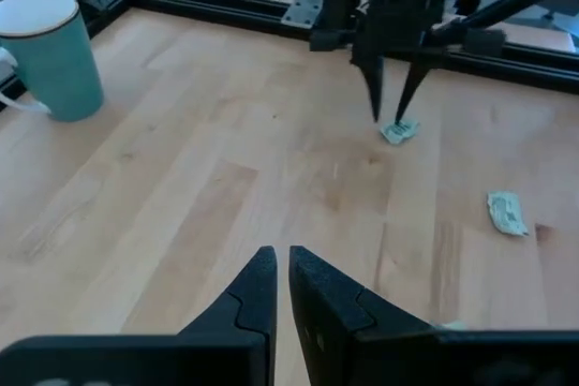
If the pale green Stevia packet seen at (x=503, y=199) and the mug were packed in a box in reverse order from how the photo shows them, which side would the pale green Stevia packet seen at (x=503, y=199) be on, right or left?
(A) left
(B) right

(A)

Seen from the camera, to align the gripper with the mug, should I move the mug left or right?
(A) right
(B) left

(A)

